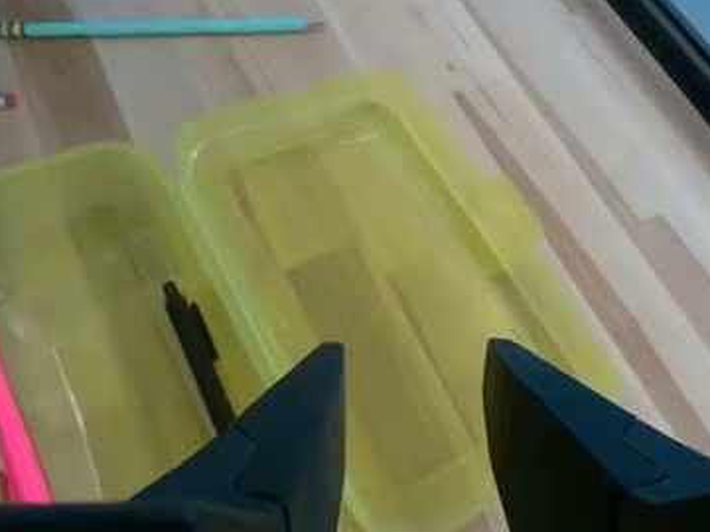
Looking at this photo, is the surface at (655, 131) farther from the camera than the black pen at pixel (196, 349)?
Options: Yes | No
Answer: Yes
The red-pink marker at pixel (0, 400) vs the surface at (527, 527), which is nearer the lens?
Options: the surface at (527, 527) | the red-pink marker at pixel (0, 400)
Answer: the surface at (527, 527)
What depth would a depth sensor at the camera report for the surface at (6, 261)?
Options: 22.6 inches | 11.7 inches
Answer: 11.7 inches
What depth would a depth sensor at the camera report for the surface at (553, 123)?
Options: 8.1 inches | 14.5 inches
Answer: 14.5 inches
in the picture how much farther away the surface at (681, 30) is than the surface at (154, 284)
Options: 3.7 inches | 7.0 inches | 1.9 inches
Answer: 3.7 inches
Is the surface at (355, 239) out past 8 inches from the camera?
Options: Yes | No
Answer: Yes
